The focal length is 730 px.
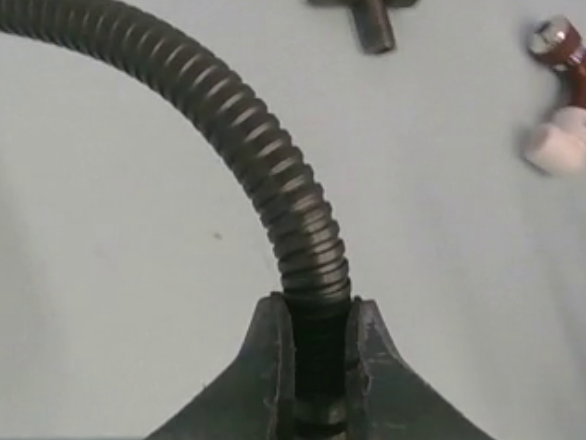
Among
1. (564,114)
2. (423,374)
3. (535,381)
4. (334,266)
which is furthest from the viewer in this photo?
(564,114)

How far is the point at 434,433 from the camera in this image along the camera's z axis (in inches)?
3.13

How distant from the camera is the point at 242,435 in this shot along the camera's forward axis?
0.265 feet

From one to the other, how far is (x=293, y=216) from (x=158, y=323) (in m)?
0.300

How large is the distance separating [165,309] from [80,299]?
4.7cm

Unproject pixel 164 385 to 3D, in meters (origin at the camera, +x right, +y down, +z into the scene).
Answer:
(-0.071, 0.091, 0.403)

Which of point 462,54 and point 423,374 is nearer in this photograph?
point 423,374

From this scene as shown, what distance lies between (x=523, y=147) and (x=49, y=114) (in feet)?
1.205

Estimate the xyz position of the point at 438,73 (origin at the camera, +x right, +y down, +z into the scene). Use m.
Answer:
(0.113, -0.114, 0.559)

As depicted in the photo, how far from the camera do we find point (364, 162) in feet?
1.657

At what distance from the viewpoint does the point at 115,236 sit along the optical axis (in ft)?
1.350

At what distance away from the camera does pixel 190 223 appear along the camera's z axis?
0.434 metres

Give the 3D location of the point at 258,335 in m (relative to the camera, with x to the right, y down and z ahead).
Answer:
(-0.005, 0.018, 0.115)

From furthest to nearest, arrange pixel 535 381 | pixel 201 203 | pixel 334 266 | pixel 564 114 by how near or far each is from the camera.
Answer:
pixel 564 114 > pixel 535 381 > pixel 201 203 > pixel 334 266

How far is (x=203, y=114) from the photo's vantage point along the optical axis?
12.7 cm

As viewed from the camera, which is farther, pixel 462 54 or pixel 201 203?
pixel 462 54

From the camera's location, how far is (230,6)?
1.592 feet

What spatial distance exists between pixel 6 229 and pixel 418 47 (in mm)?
329

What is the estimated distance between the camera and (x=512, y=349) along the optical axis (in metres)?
0.526

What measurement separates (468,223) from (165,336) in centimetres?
24.6

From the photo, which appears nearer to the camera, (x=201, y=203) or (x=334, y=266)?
(x=334, y=266)

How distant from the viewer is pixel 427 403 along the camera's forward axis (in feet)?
0.292

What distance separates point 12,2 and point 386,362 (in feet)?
0.324
